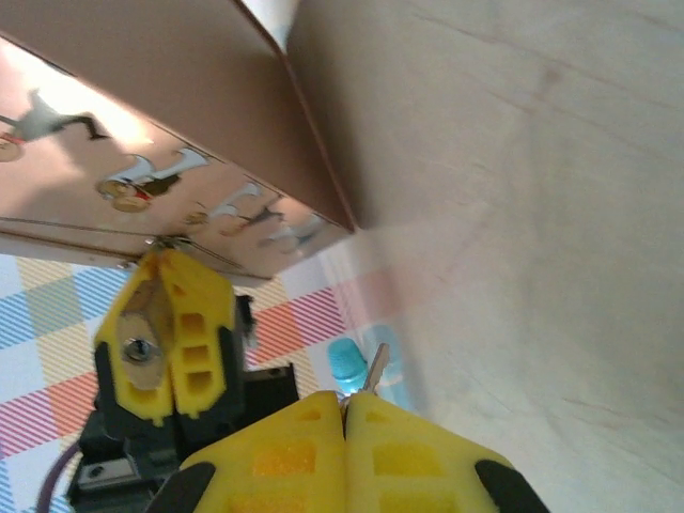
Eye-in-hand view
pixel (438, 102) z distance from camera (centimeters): 11
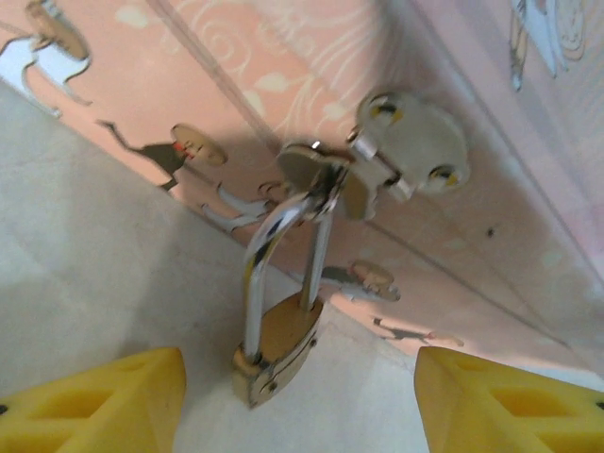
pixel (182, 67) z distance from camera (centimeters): 6
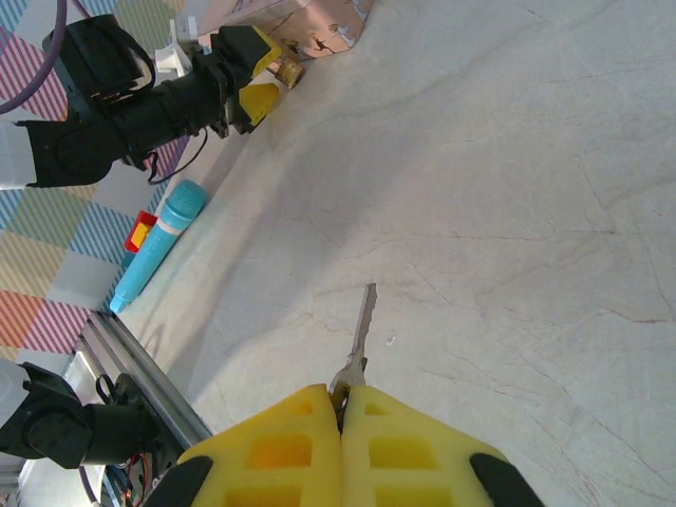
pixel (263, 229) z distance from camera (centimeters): 47
